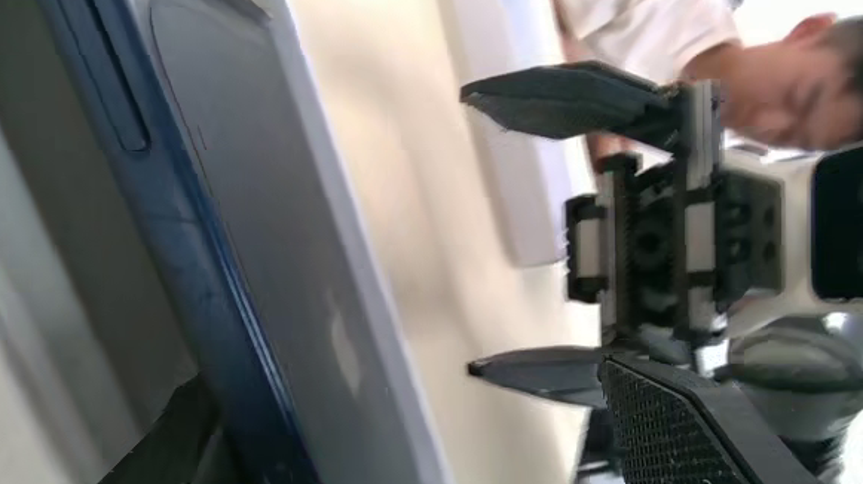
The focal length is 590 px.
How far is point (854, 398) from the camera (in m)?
0.266
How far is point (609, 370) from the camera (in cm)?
10.0
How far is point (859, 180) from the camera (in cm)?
15.3
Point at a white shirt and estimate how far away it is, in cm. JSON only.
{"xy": [646, 15], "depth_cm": 88.3}
